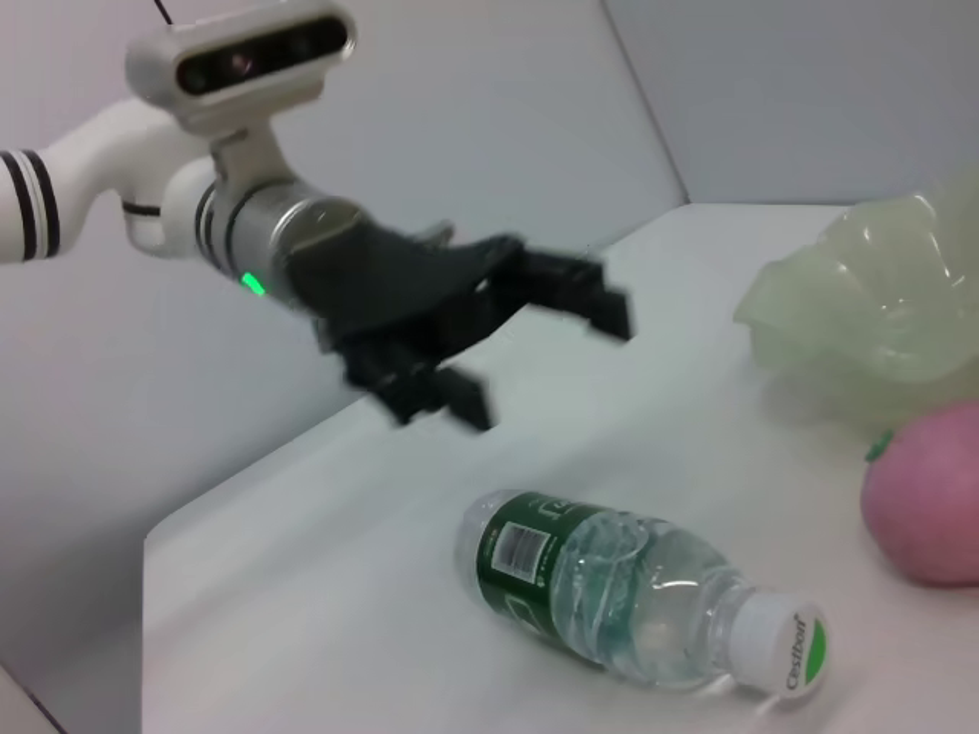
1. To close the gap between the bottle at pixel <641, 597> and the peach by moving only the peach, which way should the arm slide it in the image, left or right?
Left
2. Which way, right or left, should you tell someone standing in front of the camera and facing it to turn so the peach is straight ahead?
Left
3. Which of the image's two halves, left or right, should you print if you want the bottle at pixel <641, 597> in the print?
Right
